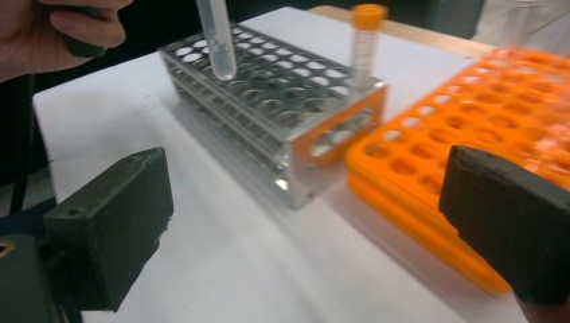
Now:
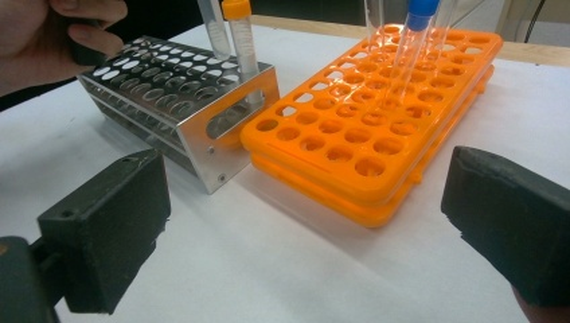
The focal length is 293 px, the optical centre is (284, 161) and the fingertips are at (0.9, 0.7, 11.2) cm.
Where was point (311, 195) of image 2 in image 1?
[418, 238]
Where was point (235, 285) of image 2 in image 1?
out of view
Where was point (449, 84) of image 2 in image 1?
out of view
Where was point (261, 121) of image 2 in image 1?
[368, 145]
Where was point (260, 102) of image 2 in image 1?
[365, 122]
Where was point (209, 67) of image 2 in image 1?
[312, 73]
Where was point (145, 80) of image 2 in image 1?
[242, 76]
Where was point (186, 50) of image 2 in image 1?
[282, 46]
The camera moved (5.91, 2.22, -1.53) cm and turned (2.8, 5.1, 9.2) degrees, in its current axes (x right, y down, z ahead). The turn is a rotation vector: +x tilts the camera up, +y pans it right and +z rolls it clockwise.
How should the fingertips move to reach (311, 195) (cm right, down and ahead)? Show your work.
In image 1: (418, 238)
Lens distortion: small
With the camera's turn undone = (418, 238) rotated by (-2.8, -5.1, -9.2) degrees = (400, 230)
Disparity in x = 400 - 311 = 89 px
Pixels from centre = 400 - 284 = 116 px
Depth = (focal length · move right - pixels from centre · move ahead) / disparity = (293 · 5.91 - 116 · (-1.53)) / 89 = (1731.63 - (-177.48)) / 89 = 1909.11 / 89 = 21.5 cm
Right of the camera = (x - centre x) · depth / focal length = (311 - 284) · 21.5 / 293 = 2.0 cm
Down from the camera = (y - centre y) · depth / focal length = (195 - 161) · 21.5 / 293 = 2.5 cm
From the fingertips = (right, down, depth) - fingertips = (2.0, 2.5, 21.5) - (0.9, 0.7, 11.2) = (1.1, 1.8, 10.3) cm
Between the fingers? no
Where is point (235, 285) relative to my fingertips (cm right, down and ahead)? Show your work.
In image 1: out of view, so can't triangulate
Depth ≈ 18.7 cm
Right of the camera = (x - centre x) · depth / focal length = (235 - 284) · 18.7 / 293 = -3.1 cm
Down from the camera = (y - centre y) · depth / focal length = (285 - 161) · 18.7 / 293 = 7.9 cm
From the fingertips = (right, down, depth) - fingertips = (-3.1, 7.9, 18.7) - (0.9, 0.7, 11.2) = (-4.0, 7.2, 7.5) cm
Between the fingers? no
